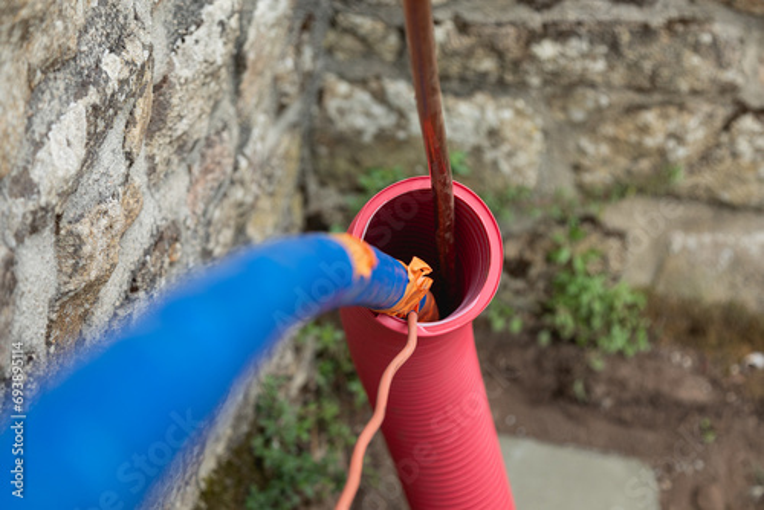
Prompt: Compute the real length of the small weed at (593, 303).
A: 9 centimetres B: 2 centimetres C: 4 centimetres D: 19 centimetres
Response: D

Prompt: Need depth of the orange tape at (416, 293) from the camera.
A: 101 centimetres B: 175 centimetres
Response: A

